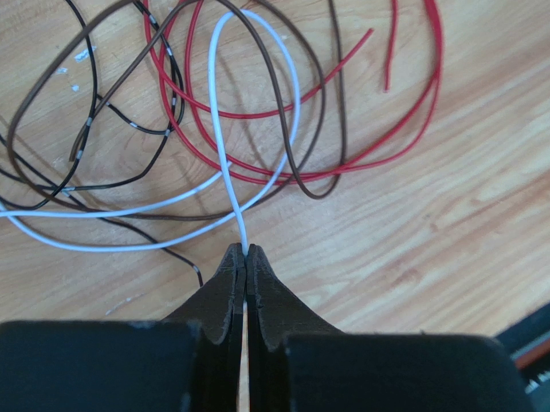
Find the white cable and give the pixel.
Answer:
(219, 129)

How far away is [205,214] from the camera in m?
0.16

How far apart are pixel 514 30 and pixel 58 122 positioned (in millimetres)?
204

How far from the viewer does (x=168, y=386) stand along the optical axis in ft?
0.10

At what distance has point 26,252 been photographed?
0.463 ft

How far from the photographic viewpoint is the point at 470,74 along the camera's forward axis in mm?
177

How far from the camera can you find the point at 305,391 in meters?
0.03

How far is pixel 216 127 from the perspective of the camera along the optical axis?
5.19 inches

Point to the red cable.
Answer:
[401, 129]

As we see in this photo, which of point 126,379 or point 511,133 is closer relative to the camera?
point 126,379

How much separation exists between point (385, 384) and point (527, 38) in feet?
0.68

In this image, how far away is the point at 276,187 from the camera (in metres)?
0.16

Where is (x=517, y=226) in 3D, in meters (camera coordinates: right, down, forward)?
(0.123, 0.010, 0.196)

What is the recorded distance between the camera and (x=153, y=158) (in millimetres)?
147

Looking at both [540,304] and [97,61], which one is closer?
[97,61]

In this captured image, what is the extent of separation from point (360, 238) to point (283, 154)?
5.4 centimetres

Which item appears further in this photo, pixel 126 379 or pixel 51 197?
pixel 51 197

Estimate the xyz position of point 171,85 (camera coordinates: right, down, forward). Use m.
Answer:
(-0.040, -0.047, 0.141)

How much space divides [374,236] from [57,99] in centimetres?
14.7
